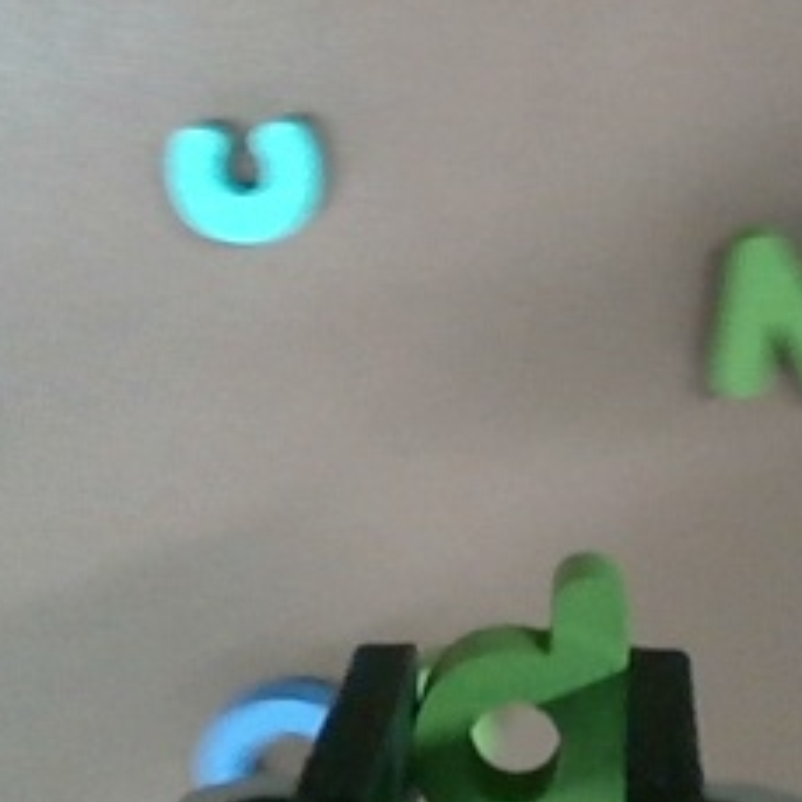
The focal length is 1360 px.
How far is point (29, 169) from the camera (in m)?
0.241
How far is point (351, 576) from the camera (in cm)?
26.5
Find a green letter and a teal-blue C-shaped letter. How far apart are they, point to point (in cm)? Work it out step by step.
Green letter: at (775, 316), depth ≈ 25.4 cm
Teal-blue C-shaped letter: at (229, 211), depth ≈ 24.1 cm
Gap in the image plane ≈ 10.0 cm
Depth gap = 25.4 − 24.1 = 1.3 cm
Total distance = √(gap in the image plane² + depth gap²) = √(10.0² + 1.3²) = 10.1 cm
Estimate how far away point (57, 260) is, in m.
0.246
